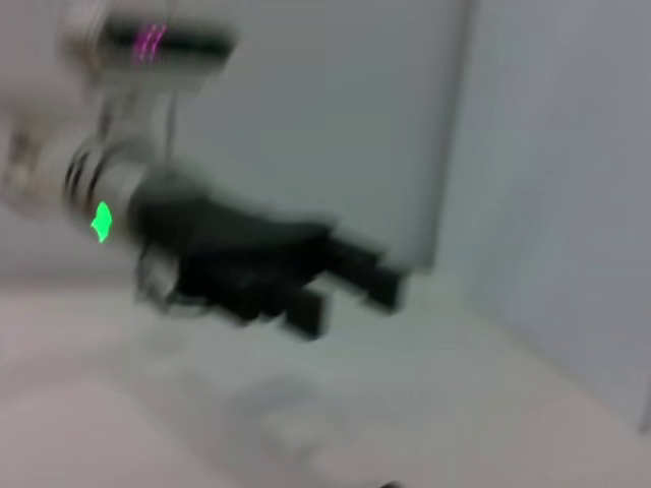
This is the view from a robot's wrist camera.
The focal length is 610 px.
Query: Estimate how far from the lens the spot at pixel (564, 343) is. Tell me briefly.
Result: I'd say 623 mm.
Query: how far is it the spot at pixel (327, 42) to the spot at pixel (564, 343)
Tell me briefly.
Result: The distance is about 438 mm.
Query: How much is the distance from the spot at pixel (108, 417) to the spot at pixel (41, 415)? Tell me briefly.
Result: Roughly 49 mm in a straight line.
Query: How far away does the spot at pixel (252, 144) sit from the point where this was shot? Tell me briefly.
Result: The spot at pixel (252, 144) sits about 770 mm away.
